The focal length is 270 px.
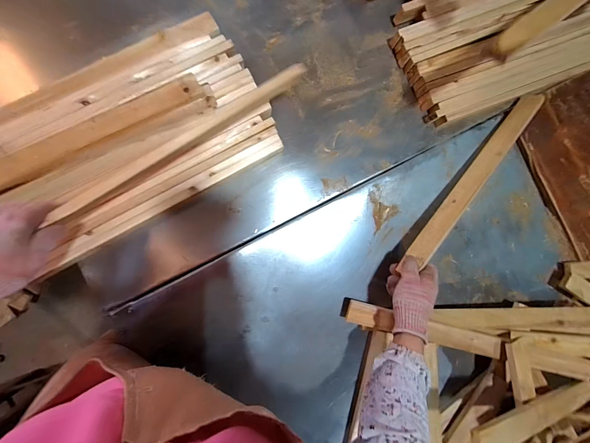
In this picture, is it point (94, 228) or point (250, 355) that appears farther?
point (250, 355)

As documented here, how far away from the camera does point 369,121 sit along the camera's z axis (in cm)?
58.3

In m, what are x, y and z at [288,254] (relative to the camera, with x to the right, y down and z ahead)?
(-0.012, 0.068, 0.552)

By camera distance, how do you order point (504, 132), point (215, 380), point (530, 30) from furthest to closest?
point (504, 132) → point (215, 380) → point (530, 30)

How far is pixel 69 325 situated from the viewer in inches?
46.07

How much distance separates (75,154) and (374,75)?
0.59m

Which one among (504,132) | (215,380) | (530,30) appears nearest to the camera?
(530,30)

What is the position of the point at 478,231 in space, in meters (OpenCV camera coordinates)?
(0.408, 0.023, 0.603)

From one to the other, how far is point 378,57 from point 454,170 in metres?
0.30

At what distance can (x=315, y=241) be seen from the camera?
561mm

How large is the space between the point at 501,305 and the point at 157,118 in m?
0.78

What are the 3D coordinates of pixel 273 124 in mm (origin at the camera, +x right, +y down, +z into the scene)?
(-41, -185, 520)

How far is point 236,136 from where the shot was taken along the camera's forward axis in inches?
20.19

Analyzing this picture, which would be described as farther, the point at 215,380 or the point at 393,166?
the point at 393,166

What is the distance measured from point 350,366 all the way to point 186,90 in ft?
2.02

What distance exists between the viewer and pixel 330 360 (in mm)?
560

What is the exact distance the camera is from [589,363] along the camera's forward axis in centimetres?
54.0

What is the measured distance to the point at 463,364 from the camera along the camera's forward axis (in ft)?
1.97

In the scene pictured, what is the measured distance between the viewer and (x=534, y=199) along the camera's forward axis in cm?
62.7

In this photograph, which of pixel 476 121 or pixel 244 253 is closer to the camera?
pixel 244 253

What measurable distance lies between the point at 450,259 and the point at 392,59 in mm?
458

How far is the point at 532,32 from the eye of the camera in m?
0.40

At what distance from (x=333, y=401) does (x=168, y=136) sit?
0.62 m
